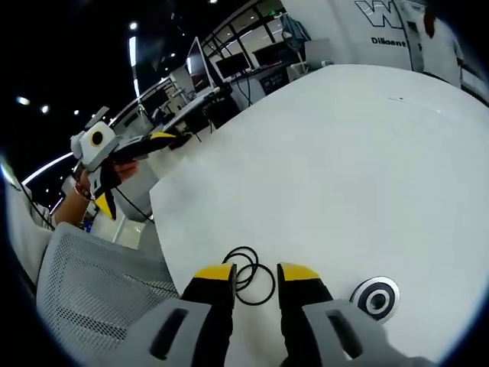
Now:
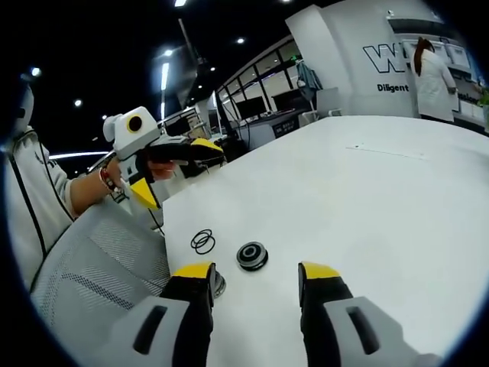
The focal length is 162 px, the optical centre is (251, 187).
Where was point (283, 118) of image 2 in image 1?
[270, 71]
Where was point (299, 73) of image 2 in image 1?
[284, 25]
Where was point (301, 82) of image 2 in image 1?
[287, 33]
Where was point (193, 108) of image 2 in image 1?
[168, 79]
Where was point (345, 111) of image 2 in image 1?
[338, 61]
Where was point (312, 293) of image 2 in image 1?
on the gripper
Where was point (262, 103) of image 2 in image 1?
[243, 59]
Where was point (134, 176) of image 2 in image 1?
moved
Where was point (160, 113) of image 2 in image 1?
[134, 90]
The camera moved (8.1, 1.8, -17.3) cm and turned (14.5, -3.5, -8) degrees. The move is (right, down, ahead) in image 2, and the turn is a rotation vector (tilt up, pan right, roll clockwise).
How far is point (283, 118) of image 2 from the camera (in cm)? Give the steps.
Same point in image 1: (270, 71)
Lens distortion: too large to triangulate
Depth by eye ~ 215.6 cm
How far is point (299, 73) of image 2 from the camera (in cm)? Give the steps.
Same point in image 1: (284, 25)
Lens distortion: too large to triangulate
Depth by eye ~ 195.5 cm
